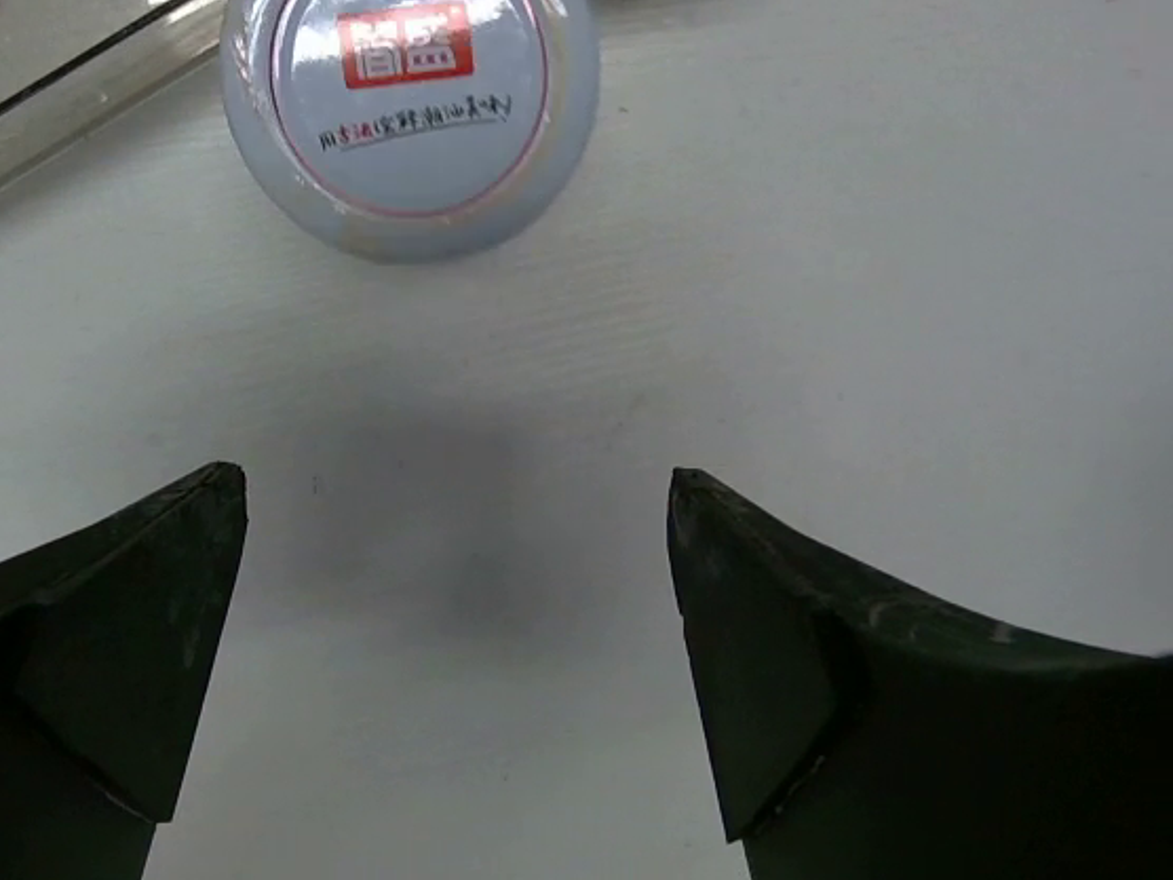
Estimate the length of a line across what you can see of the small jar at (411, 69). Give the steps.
True size ~ 6.1 cm
Edge pixels: (222, 69), (598, 69)
Size in the image = 598 - 222 = 376 px
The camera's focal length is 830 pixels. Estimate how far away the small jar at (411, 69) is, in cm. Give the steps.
Distance = focal length * true size / size in the image = 830 * 6.1 / 376 = 13.5 cm
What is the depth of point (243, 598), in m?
0.258
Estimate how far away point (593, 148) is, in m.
0.231
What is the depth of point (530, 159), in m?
0.138
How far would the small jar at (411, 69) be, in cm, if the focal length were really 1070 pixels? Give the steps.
Distance = focal length * true size / size in the image = 1070 * 6.1 / 376 = 17.4 cm
